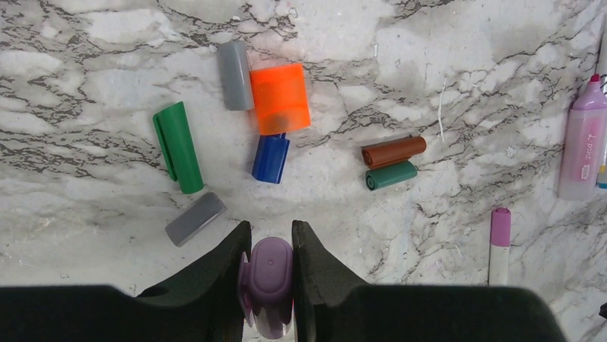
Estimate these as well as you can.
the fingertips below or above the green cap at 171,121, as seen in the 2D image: Below.
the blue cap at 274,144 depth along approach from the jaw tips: 4cm.
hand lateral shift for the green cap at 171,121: Left 4cm.
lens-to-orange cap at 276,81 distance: 15cm.
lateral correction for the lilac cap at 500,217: Right.
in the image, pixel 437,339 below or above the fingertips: Below.
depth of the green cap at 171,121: 14cm.
